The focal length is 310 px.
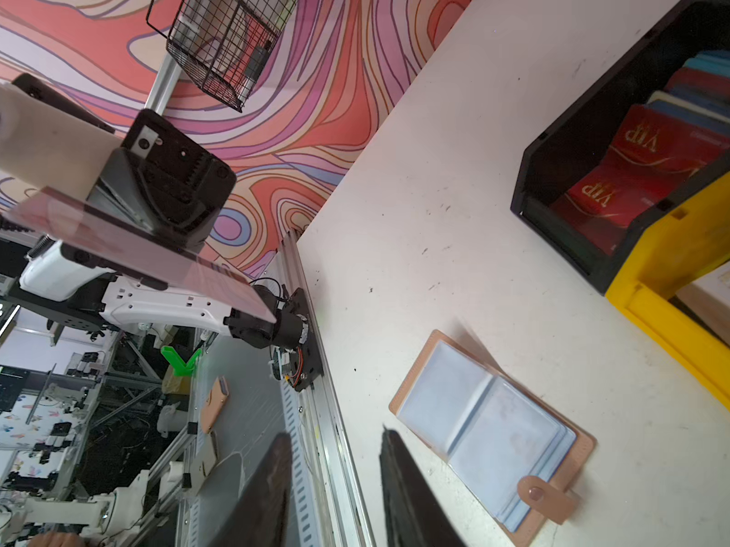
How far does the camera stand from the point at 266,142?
2.167 feet

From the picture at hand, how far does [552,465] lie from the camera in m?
0.268

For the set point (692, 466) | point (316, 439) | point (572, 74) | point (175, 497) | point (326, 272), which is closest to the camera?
point (692, 466)

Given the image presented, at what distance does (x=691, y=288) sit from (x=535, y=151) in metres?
0.151

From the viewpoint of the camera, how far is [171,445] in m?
0.800

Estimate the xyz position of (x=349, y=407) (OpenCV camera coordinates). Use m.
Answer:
(-0.025, 0.183, 0.448)

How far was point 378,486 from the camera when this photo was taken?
37.2cm

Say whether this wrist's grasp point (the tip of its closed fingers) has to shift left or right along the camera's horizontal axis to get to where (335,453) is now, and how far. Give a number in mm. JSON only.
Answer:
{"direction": "left", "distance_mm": 36}

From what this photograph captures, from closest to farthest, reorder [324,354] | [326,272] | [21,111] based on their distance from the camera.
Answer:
[21,111] → [324,354] → [326,272]

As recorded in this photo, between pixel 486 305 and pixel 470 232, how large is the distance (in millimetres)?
96

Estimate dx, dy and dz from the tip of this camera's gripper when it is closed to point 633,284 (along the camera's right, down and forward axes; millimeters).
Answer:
(198, -43, 142)

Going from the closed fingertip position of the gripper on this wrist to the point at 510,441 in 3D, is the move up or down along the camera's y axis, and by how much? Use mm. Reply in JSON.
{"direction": "down", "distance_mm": 91}

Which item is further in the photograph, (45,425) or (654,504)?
(45,425)

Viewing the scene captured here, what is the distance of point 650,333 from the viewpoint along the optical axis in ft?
0.767

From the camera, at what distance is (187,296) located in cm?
47.0

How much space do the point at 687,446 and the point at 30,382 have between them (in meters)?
3.757

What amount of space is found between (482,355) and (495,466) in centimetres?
9.7

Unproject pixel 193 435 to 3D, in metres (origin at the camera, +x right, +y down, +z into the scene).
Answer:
(-0.444, 0.389, 0.750)

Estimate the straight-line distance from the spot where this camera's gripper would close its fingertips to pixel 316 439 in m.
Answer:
0.425

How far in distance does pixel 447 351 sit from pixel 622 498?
0.517ft

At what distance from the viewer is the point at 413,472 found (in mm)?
76

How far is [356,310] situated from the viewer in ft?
1.673

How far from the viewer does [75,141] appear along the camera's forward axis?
0.519 ft

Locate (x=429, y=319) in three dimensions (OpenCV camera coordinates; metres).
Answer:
(0.081, 0.056, 0.405)

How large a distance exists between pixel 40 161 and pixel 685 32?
0.457 metres

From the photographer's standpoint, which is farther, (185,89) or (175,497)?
(175,497)

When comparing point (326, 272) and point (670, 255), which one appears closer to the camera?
point (670, 255)
